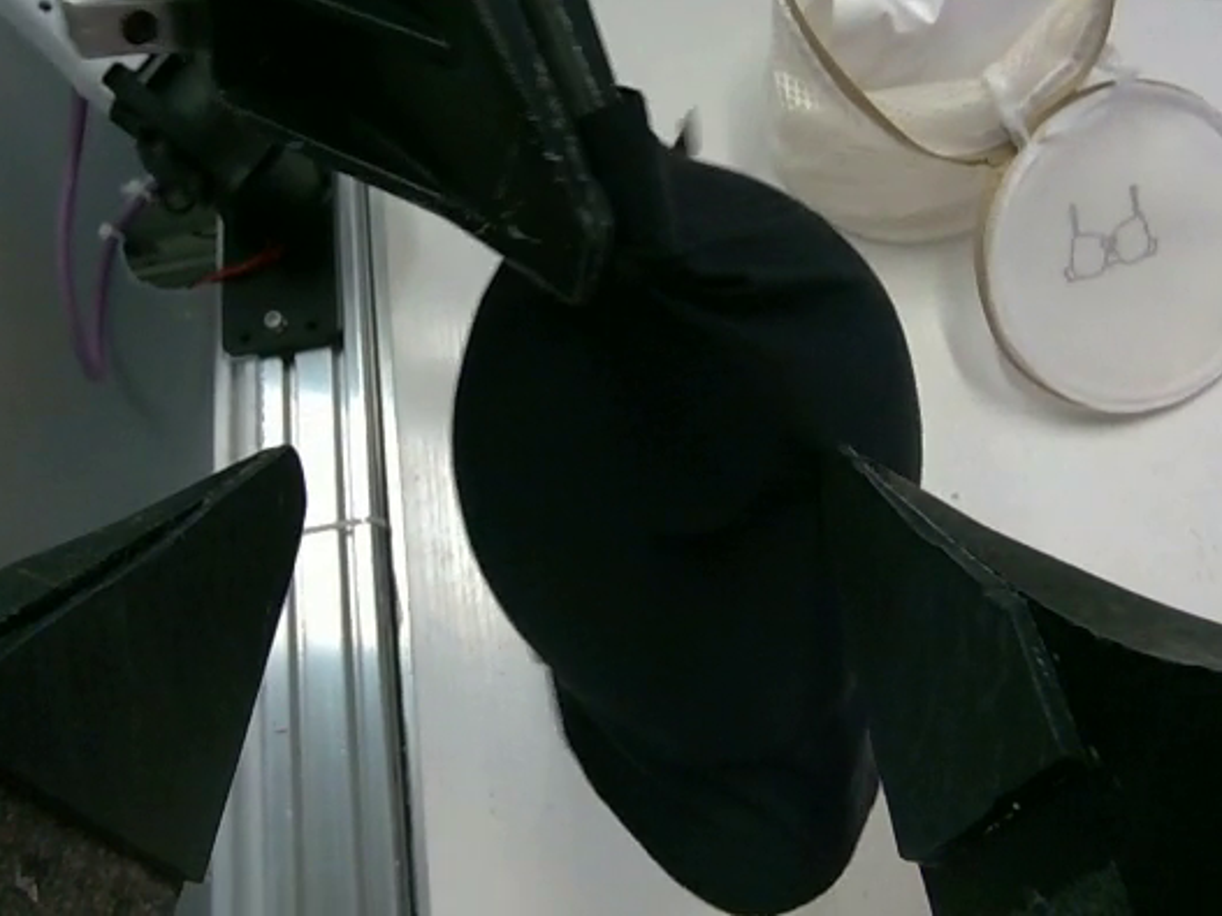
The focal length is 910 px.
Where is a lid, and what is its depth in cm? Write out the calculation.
Pixel: (1125, 244)
Edges: (1061, 395), (1206, 105)
Span in the image = sqrt((1206 - 1061)^2 + (395 - 105)^2) = 324 px
Real span: about 16.1 cm
Distance from the camera = focal length * real span / span in the image = 910 * 16.1 / 324 = 45.2 cm
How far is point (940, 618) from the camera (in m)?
0.098
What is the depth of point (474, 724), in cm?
44.1
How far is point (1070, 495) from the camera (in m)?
0.445
